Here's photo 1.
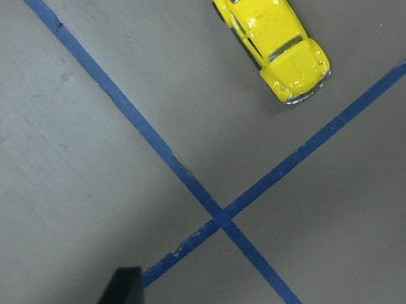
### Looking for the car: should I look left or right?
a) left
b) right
b

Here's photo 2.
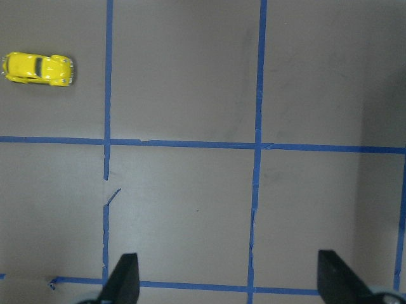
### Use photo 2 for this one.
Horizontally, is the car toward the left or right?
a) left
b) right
a

